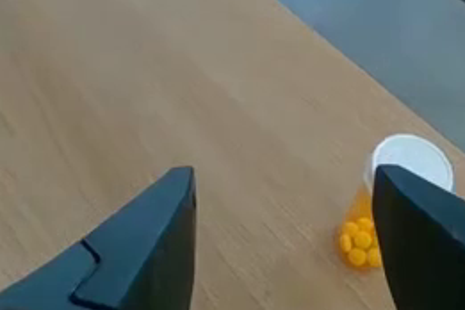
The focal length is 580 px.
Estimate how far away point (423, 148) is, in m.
0.185
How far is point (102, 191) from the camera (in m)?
0.233
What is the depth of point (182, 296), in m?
0.090
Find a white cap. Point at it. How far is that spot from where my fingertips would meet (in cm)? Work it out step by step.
Where the fingertips would meet: pixel (297, 188), depth: about 10.9 cm
White cap: pixel (403, 150), depth: about 18.4 cm
Ahead = object depth - fingertip depth = 18.4 - 10.9 = 7.5 cm
Right of the fingertips: about 4.1 cm
Down from the fingertips: about 0.1 cm
Distance = sqrt(ahead^2 + right^2 + down^2) = sqrt(7.5^2 + 4.1^2 + 0.1^2) = 8.5 cm
